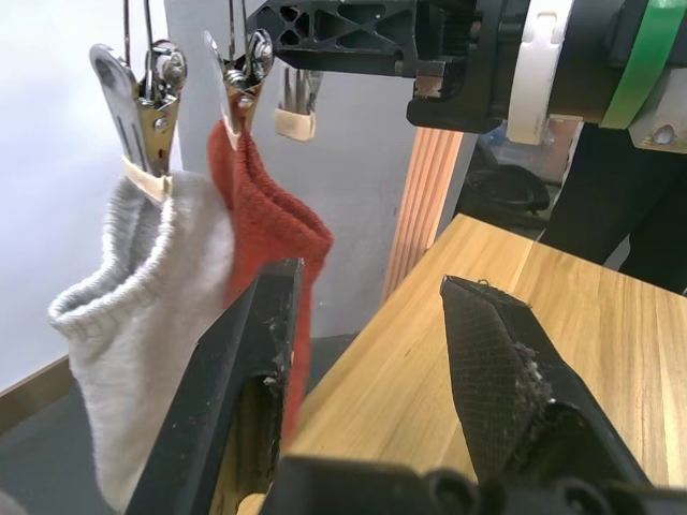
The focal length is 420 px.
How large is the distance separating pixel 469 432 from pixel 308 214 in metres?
0.098

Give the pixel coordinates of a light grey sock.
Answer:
(141, 302)

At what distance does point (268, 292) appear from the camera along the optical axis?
0.247 ft

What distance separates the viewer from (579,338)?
35.5 cm

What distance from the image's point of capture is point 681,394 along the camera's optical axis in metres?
0.308

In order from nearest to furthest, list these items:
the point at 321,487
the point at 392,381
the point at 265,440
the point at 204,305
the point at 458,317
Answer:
the point at 321,487 < the point at 265,440 < the point at 458,317 < the point at 204,305 < the point at 392,381

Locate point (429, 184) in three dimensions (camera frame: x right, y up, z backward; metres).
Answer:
(0.091, 0.079, -0.440)

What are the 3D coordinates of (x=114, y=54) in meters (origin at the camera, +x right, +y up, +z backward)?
(-0.068, 0.062, -0.125)

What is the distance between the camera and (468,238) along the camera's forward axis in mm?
467

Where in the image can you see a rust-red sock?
(274, 247)

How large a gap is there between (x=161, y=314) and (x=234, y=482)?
0.094 metres

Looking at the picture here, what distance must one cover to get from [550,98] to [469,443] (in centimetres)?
9.6

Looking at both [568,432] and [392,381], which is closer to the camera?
[568,432]

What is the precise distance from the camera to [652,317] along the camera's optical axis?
0.375 m

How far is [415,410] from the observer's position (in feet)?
0.973

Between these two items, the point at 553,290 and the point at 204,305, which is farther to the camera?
the point at 553,290

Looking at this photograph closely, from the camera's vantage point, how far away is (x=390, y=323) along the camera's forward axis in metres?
0.363

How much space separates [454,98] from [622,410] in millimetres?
285

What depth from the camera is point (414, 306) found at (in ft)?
1.246
